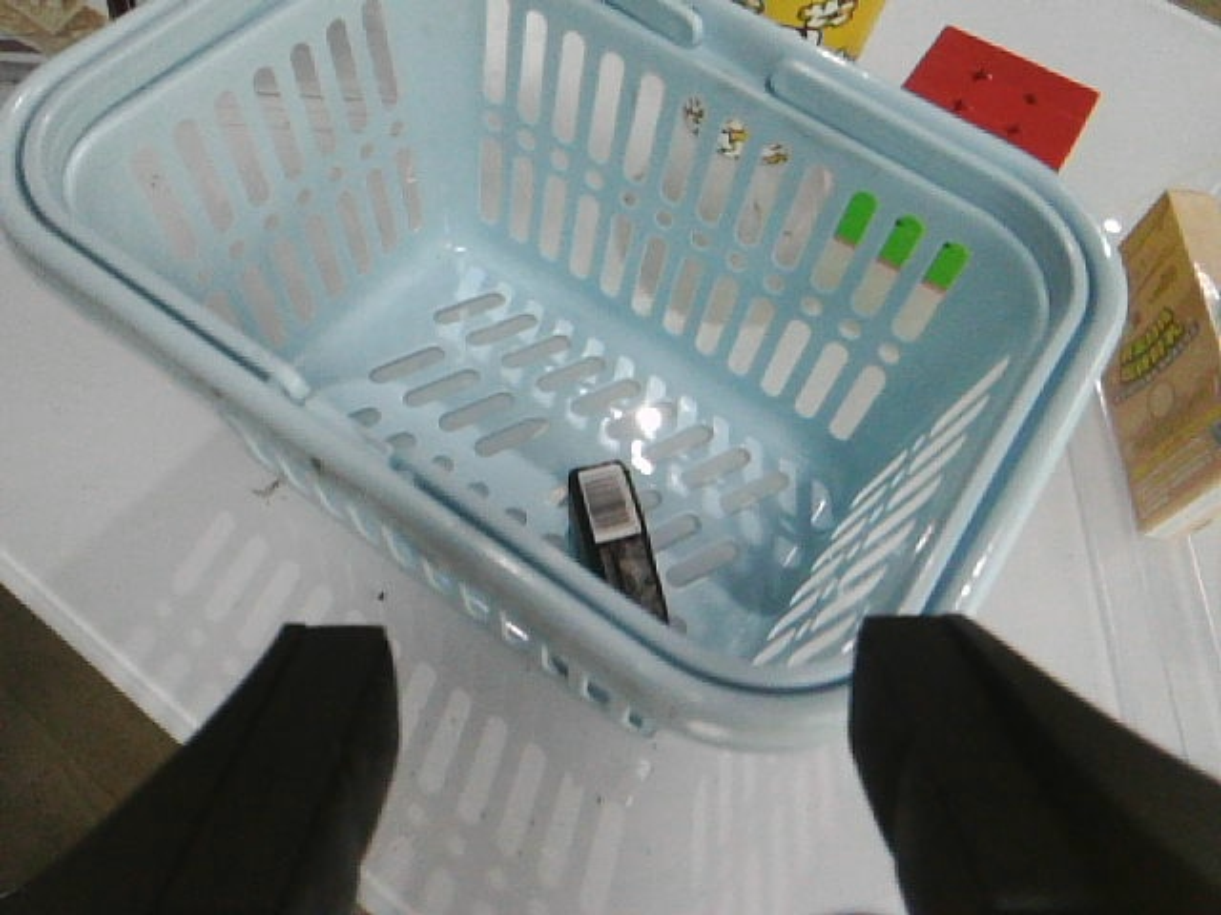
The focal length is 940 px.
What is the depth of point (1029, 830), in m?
0.079
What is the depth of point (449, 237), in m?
0.494
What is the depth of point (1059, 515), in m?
0.468
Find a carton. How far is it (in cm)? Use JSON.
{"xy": [1174, 365], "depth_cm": 44.7}
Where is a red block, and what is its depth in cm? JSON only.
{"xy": [1002, 92], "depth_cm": 48.4}
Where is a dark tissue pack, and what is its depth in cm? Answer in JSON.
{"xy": [620, 540], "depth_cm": 36.8}
